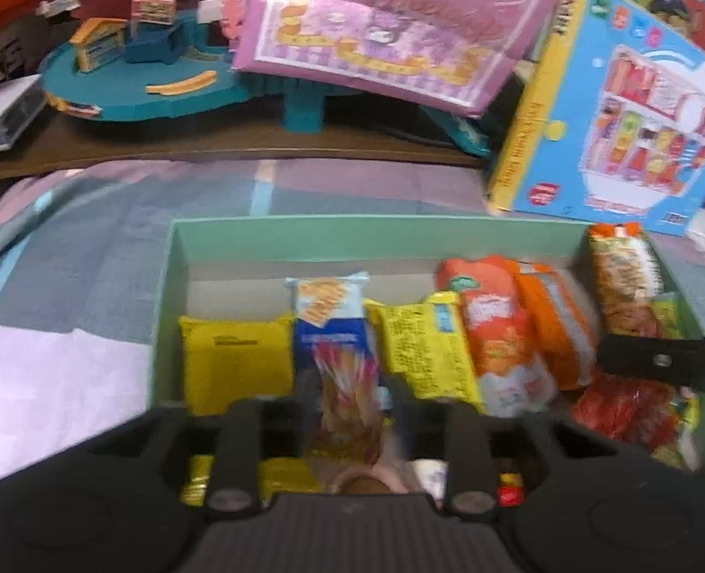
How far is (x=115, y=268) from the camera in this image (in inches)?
9.99

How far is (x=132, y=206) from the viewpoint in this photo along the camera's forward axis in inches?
11.41

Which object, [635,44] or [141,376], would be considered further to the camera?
[635,44]

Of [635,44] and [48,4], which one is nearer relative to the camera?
[635,44]

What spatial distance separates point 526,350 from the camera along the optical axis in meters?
0.250

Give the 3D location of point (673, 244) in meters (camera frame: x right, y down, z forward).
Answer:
(0.405, -0.052, 0.407)

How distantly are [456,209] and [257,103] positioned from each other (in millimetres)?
218

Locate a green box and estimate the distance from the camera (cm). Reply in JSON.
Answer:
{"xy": [346, 240], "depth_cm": 25.9}

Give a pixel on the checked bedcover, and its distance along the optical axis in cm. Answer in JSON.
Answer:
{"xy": [40, 369], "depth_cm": 20.2}

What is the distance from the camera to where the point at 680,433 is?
0.224 metres

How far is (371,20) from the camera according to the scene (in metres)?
0.247

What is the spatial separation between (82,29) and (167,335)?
1.052ft

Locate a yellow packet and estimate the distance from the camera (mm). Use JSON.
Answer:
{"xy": [235, 358], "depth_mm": 209}

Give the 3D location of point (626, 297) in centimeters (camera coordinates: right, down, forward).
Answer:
(21.0, 0.9, 26.7)

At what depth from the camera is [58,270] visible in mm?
248

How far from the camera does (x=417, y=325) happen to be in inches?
9.53

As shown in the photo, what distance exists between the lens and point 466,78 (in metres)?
0.289

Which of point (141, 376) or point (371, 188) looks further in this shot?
point (371, 188)

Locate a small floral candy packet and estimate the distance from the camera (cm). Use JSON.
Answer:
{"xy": [346, 403], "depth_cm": 15.3}

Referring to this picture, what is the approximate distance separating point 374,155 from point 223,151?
134 mm

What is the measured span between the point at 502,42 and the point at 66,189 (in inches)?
14.22
